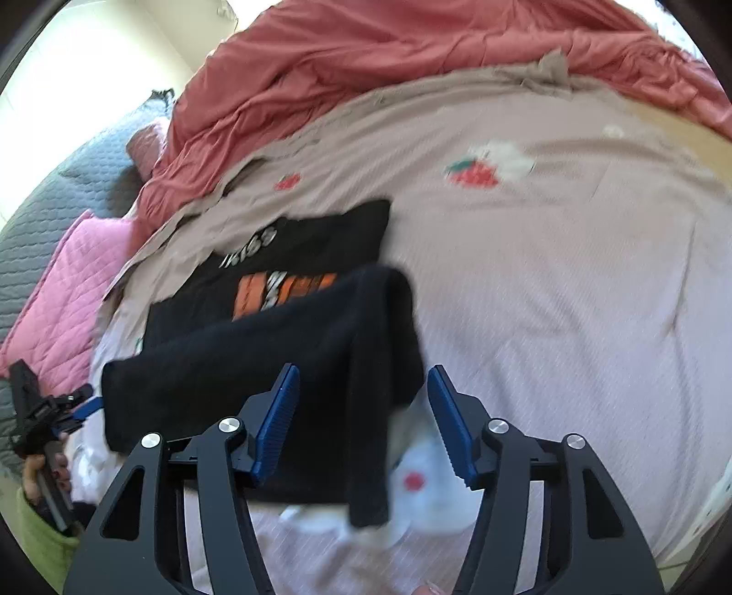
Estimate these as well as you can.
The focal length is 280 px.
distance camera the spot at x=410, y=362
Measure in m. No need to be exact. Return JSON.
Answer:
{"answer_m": 0.15}
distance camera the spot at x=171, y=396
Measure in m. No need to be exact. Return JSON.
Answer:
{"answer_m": 0.18}
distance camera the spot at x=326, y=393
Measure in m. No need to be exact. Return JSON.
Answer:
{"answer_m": 0.15}
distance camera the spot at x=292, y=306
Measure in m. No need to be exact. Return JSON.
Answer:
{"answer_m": 0.17}
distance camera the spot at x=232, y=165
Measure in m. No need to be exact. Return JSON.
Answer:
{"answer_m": 0.53}
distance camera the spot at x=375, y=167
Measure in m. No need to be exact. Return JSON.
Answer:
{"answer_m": 0.33}
